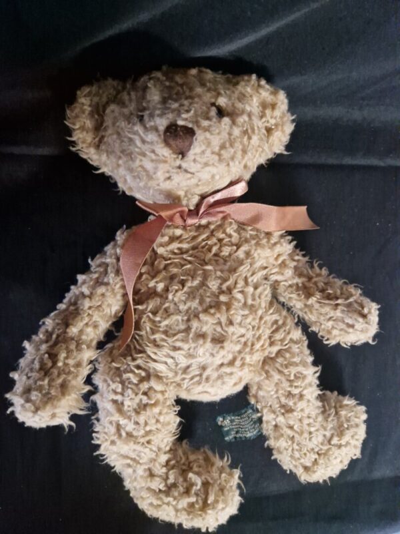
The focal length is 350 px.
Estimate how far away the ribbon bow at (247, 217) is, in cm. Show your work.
Endpoints: (119, 343), (315, 224)
Real size ~ 22.4 cm
Apparent size = sqrt((315 - 119)**2 + (343 - 224)**2) = 229 px
Distance from the camera = focal length * real size / apparent size = 350 * 22.4 / 229 = 34.2 cm
